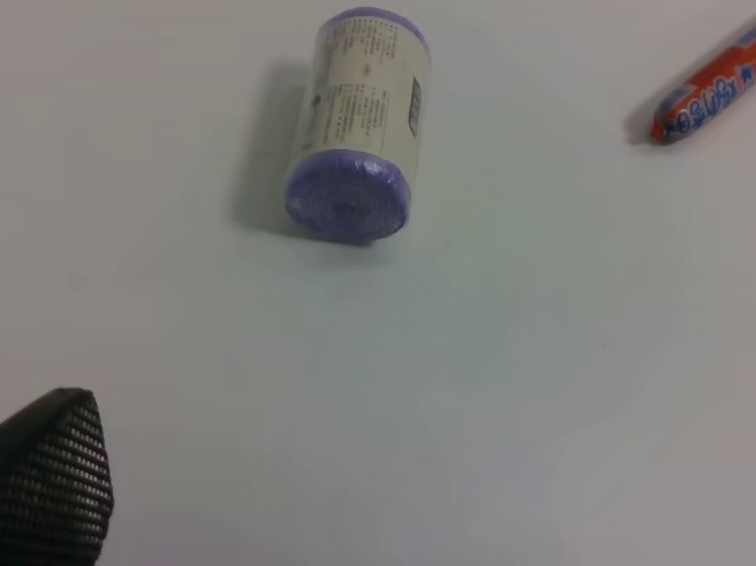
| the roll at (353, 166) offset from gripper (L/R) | Left: 29 millimetres |
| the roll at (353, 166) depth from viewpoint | 371 millimetres |
